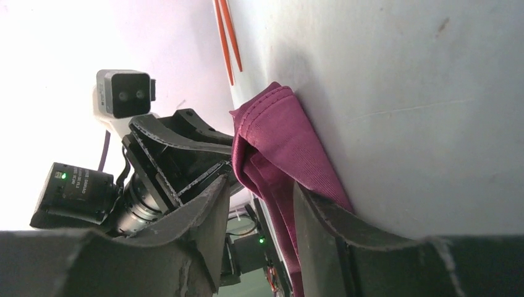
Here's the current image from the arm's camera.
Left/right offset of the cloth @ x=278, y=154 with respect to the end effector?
Probably 0.8 cm to the right.
